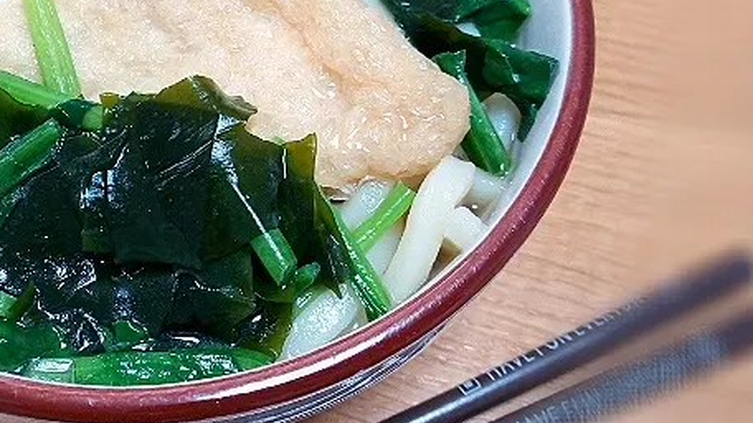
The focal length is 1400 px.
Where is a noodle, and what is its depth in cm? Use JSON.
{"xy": [426, 227], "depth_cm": 27.9}
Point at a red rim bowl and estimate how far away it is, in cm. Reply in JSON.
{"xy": [179, 394], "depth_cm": 23.8}
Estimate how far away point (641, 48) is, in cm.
35.9
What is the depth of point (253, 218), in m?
0.263
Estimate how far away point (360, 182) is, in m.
0.286
